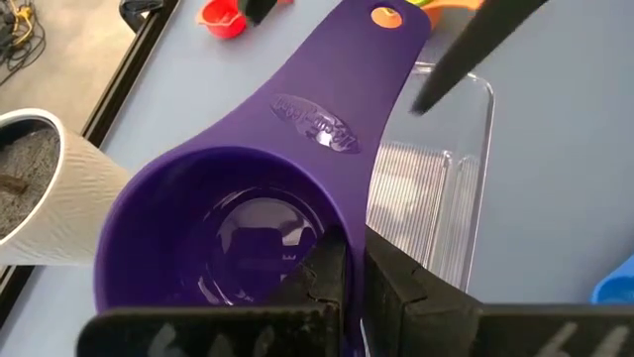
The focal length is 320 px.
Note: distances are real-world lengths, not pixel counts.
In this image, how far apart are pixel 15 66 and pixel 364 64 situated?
295.4cm

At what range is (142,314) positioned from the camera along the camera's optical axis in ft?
0.12

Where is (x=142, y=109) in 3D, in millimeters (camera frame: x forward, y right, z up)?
(436, -243, 99)

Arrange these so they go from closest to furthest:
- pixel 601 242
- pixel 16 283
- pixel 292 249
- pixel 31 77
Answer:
pixel 292 249 < pixel 601 242 < pixel 16 283 < pixel 31 77

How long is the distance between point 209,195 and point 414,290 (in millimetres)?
87

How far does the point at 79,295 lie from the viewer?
1.132 feet

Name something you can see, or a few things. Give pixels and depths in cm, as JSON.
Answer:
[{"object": "bowl", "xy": [158, 228], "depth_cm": 11.1}]

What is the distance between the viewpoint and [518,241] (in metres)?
0.27

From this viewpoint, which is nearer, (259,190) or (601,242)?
(259,190)

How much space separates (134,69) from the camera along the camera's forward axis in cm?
46.1

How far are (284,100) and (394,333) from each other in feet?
0.27

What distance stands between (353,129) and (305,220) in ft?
0.14

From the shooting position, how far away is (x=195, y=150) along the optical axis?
0.10 m

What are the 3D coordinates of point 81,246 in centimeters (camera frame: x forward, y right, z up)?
(27.2, -20.4, -5.5)

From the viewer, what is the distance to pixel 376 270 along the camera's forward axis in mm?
73

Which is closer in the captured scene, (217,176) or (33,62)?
(217,176)

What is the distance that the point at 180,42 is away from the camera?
473 mm

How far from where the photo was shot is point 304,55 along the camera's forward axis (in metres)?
0.13
